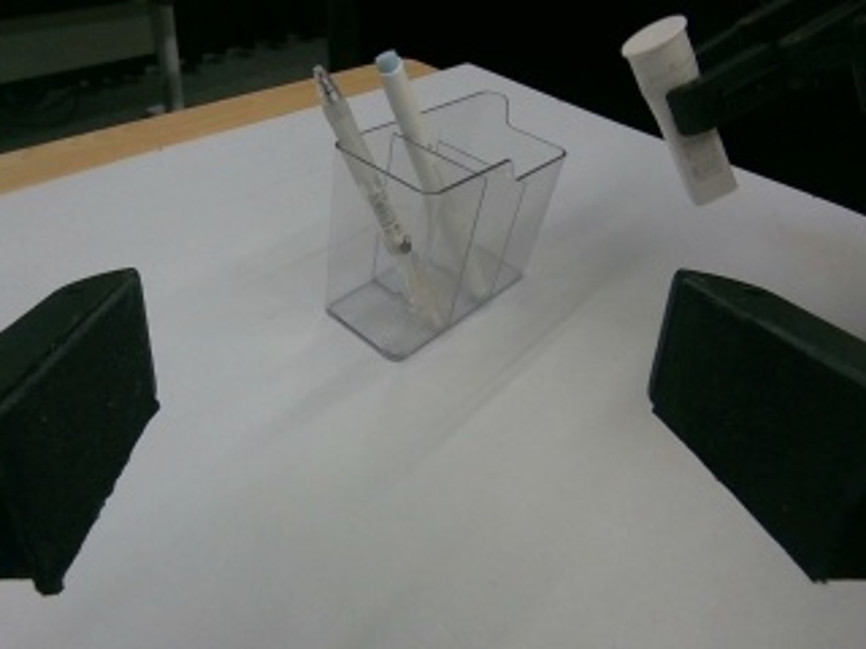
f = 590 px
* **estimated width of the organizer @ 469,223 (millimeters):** 147
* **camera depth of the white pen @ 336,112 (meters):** 0.263
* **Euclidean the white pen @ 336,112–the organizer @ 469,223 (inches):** 3.2
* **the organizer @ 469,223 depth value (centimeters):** 28.4
